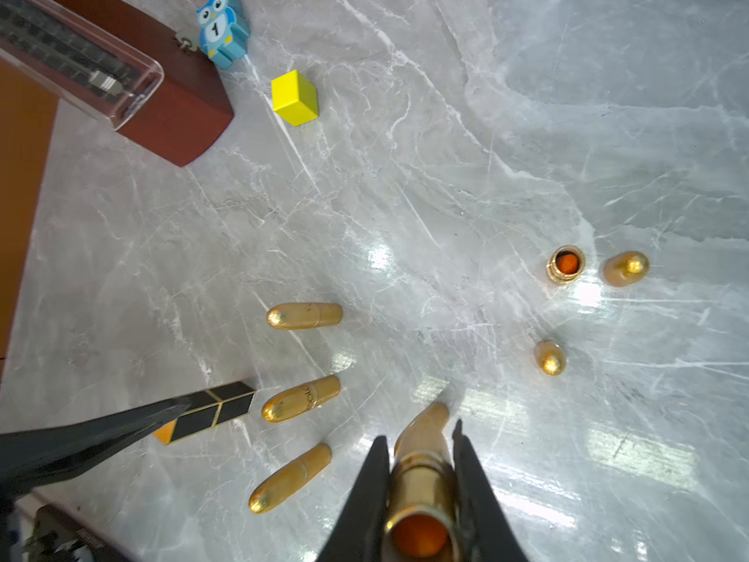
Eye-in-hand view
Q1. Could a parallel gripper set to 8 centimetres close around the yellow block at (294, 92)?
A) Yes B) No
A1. A

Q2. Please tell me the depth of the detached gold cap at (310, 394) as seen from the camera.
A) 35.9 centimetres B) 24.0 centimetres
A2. B

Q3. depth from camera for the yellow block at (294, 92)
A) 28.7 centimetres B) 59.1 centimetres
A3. A

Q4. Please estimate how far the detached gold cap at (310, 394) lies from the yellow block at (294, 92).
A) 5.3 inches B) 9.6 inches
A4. B

